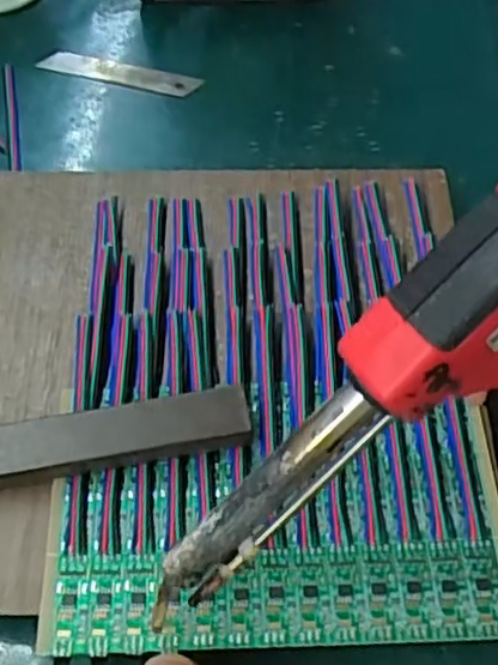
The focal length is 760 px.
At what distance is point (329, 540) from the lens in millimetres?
279

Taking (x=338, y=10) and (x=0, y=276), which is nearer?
(x=0, y=276)

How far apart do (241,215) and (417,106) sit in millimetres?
162

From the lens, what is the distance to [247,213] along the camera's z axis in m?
0.348

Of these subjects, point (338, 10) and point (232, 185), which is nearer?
point (232, 185)

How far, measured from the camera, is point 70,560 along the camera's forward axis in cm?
27.6

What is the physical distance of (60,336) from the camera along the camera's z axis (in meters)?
0.322

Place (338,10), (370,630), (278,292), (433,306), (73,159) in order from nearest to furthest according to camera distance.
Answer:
(433,306), (370,630), (278,292), (73,159), (338,10)

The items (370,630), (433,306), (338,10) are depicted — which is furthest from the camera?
(338,10)

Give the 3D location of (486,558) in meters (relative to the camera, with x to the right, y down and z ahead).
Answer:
(0.084, 0.080, 0.275)

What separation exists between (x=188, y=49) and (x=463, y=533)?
336mm

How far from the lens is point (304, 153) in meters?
0.421

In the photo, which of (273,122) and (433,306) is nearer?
(433,306)

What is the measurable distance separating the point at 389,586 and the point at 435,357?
0.339ft

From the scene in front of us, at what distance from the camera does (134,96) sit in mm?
441

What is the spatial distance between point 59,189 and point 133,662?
8.32 inches

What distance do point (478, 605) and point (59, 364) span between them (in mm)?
183

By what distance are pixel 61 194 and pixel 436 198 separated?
0.178 m

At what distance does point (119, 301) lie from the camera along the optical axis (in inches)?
12.72

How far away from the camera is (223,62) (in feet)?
1.503

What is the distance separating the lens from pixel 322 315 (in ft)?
1.049

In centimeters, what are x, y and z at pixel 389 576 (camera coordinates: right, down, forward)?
(4.9, 8.6, 27.3)

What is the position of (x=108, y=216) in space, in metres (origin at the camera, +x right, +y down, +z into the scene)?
(-0.065, -0.053, 0.344)
